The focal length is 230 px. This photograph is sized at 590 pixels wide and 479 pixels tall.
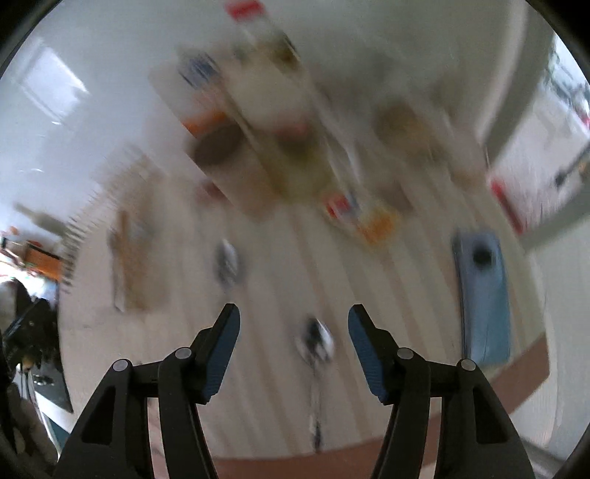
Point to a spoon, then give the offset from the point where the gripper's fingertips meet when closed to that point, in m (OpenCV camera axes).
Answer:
[316, 343], offset (0.022, 0.060, 0.093)

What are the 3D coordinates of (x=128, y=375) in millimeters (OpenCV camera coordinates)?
(-61, 46, 57)

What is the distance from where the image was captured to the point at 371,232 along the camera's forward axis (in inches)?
9.55

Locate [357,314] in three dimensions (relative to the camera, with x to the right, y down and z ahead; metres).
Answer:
(0.029, 0.029, 0.099)

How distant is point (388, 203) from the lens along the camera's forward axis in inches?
9.54

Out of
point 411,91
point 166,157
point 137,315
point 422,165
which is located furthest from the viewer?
point 166,157

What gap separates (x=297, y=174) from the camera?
0.252 m

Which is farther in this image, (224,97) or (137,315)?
(137,315)

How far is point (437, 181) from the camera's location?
0.773 feet

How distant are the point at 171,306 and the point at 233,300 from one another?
102 mm

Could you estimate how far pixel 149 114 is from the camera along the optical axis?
23.9 cm

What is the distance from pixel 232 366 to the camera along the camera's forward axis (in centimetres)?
23.4

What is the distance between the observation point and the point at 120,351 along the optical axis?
0.911ft

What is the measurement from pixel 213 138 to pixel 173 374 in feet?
0.632

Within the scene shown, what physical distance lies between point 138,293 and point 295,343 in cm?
26.3

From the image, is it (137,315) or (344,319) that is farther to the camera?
(137,315)

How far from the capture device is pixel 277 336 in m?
0.235

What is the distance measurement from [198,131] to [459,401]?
29.4 centimetres
